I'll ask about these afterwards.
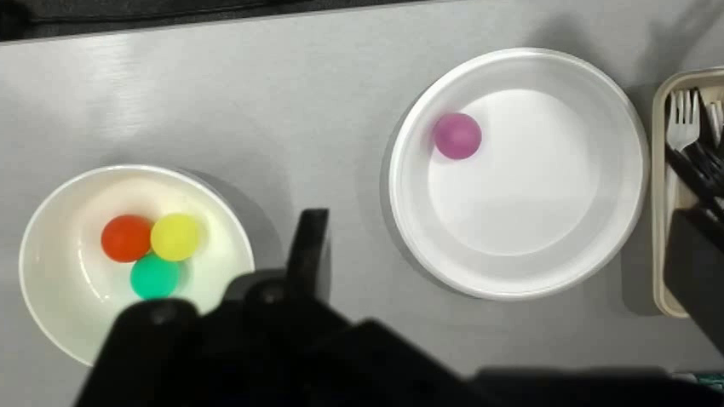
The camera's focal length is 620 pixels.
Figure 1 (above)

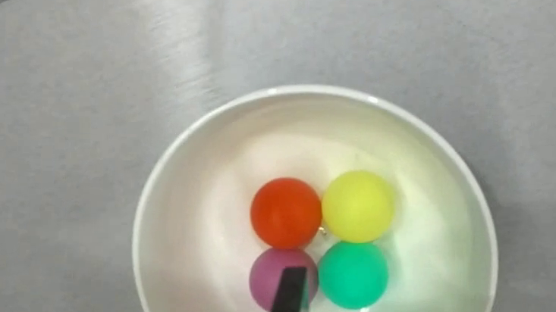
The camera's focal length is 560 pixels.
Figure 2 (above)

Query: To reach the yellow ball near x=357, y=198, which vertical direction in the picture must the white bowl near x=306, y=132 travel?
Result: Down
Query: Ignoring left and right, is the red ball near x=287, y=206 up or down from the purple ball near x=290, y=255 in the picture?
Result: Up
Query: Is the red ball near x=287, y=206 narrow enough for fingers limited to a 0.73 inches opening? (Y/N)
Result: N
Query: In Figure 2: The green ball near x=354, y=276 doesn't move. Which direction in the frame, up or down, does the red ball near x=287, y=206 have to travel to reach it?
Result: Down
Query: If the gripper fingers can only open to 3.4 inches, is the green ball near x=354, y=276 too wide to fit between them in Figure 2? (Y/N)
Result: N
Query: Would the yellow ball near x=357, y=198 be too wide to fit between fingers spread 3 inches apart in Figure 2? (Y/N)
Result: N
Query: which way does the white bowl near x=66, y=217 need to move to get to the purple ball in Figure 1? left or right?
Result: Right
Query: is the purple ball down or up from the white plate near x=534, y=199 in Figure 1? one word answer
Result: Up
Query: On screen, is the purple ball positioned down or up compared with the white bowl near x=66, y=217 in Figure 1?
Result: Up
